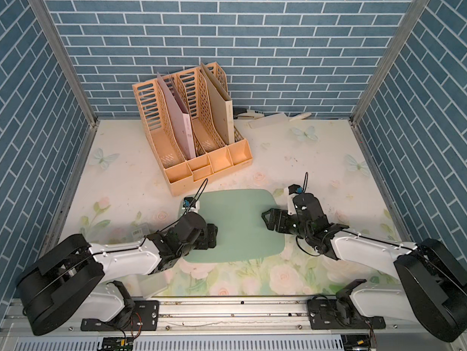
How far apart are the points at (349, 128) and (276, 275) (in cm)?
73.1
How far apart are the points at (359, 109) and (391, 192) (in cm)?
38.1
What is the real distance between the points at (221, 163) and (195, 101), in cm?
29.2
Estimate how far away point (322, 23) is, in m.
0.941
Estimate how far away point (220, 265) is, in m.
0.841
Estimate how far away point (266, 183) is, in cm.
103.0
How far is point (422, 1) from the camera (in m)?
0.866
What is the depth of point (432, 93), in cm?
84.7
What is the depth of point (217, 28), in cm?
94.9
